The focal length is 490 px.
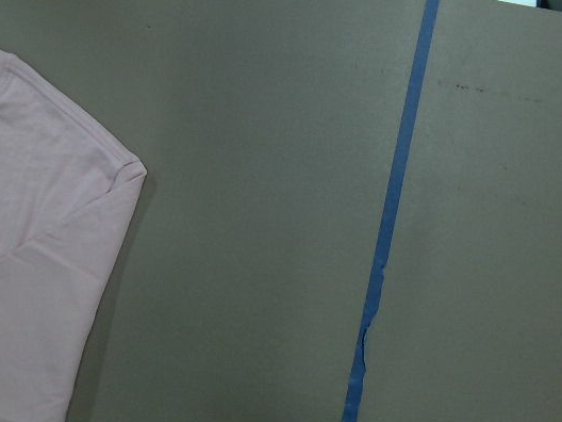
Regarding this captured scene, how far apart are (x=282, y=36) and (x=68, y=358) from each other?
285 millimetres

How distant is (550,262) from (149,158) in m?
0.30

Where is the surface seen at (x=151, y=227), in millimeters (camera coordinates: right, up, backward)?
(-95, -12, -362)

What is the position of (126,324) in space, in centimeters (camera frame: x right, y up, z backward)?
(-10.9, -8.0, -35.0)

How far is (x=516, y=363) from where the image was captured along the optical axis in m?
0.34

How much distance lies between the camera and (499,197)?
35.7cm

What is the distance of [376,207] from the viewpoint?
359mm

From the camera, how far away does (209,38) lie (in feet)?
1.27

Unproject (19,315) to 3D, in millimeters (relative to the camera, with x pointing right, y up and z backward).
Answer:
(-185, -74, -351)

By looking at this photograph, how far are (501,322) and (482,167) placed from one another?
11.1 cm

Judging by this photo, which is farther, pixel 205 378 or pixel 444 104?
pixel 444 104

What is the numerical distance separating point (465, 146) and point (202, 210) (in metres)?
0.20

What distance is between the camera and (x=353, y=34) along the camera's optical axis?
38.4 cm

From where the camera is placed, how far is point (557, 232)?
350 millimetres

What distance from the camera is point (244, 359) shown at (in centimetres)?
34.2

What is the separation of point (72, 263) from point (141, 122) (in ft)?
0.38

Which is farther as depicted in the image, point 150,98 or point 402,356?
point 150,98

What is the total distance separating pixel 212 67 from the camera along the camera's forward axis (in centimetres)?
38.3

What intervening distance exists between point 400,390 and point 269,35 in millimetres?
280

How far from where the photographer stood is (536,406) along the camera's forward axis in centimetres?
33.0

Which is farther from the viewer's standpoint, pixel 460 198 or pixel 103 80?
pixel 103 80
